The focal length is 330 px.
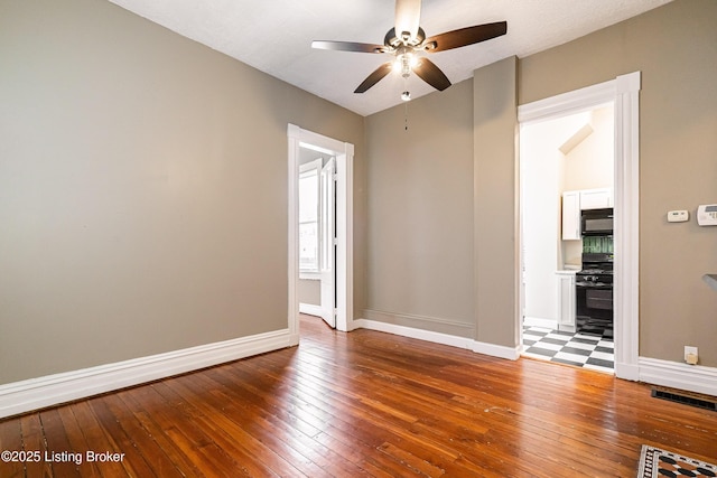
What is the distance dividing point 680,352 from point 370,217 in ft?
11.5

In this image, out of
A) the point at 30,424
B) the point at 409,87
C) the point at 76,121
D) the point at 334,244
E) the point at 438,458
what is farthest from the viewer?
the point at 334,244

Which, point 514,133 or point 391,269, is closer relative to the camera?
point 514,133

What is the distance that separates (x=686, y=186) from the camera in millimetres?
2580

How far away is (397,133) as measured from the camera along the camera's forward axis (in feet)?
14.8

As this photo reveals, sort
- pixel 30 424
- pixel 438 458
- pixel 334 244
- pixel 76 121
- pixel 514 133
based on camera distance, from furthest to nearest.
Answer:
pixel 334 244 > pixel 514 133 > pixel 76 121 > pixel 30 424 > pixel 438 458

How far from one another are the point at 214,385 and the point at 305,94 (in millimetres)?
3359

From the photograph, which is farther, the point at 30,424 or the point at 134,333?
the point at 134,333

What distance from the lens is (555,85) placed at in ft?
10.5

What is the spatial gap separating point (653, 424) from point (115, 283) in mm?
3959

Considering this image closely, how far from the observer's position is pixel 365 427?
2055 millimetres

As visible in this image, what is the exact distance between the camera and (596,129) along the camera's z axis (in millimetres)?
5211

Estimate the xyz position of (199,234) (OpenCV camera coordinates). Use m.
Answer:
(-1.52, -0.04, 3.15)

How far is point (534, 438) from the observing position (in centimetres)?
193

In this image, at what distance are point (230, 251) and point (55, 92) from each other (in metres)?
1.79

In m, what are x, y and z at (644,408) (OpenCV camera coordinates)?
(2.01, 1.19, 2.29)

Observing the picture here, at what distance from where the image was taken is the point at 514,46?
319 cm

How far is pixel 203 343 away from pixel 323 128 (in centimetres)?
291

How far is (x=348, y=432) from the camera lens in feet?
6.55

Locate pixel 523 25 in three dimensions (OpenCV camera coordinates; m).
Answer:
(1.45, -1.88, 2.88)

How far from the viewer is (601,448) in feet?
6.00

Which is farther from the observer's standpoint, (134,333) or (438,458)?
(134,333)

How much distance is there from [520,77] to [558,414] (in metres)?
3.15
